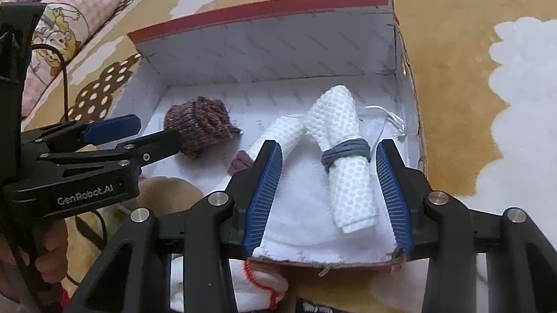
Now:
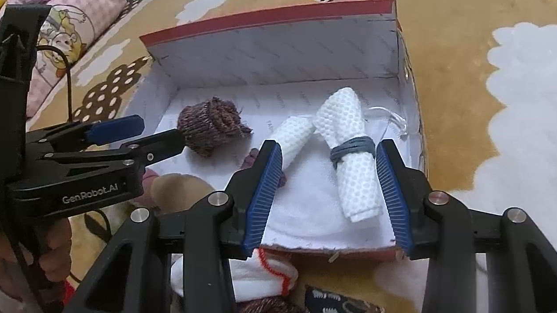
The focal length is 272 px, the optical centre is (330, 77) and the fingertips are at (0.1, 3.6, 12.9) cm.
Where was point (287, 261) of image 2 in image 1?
[276, 272]
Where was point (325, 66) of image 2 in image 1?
[319, 62]
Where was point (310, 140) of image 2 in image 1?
[301, 141]
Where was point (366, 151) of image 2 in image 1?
[360, 155]
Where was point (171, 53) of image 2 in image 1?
[162, 50]
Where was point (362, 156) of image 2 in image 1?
[356, 161]
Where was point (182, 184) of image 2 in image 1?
[170, 187]
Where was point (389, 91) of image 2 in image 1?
[387, 88]
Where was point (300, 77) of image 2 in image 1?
[293, 73]
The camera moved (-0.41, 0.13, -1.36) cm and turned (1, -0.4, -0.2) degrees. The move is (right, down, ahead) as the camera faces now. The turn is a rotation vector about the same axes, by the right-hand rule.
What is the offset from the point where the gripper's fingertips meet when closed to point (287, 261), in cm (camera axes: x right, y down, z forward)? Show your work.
In image 1: (276, 272)
Lens distortion: too large to triangulate
Estimated depth: about 13.2 cm
Right of the camera: about -2.5 cm
Down from the camera: about 10.8 cm
From the fingertips = (right, down, depth) - fingertips = (-2.5, 10.8, 13.2) - (0.1, 3.6, 12.9) = (-2.6, 7.2, 0.3) cm
Is that point where the fingertips would close? no
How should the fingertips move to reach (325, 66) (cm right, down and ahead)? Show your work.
In image 1: (319, 62)
Lens distortion: small
Corrected for the turn = (319, 62) rotated by (-1, 0.4, 0.2) degrees = (321, 67)
Disparity in x = 321 - 325 = -4 px, too small to triangulate
Estimated depth: about 25.7 cm
Right of the camera = (x - centre x) * depth / focal length = (325 - 330) * 25.7 / 272 = -0.5 cm
Down from the camera = (y - centre y) * depth / focal length = (66 - 77) * 25.7 / 272 = -1.0 cm
From the fingertips = (right, down, depth) - fingertips = (-0.5, -1.0, 25.7) - (0.1, 3.6, 12.9) = (-0.6, -4.6, 12.8) cm
Is that point where the fingertips would close? no
